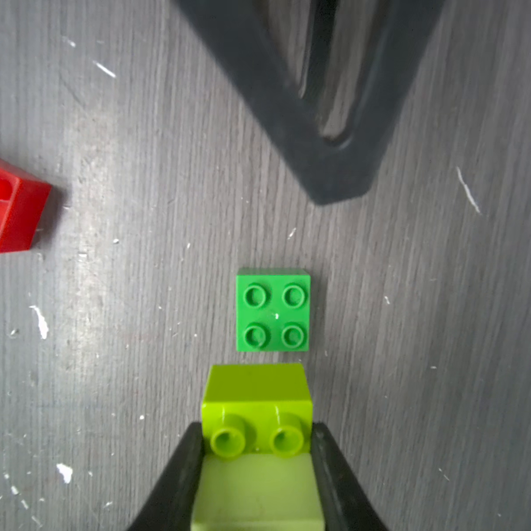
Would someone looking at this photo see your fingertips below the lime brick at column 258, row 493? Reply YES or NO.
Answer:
NO
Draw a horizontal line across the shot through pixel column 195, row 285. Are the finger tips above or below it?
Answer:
below
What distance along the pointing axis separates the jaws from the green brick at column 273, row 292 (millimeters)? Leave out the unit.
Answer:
45
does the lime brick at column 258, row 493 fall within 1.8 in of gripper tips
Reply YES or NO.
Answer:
YES
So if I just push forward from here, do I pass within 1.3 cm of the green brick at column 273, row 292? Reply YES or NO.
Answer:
NO
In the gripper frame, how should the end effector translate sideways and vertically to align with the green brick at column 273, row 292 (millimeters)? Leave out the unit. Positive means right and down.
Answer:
[1, -23]
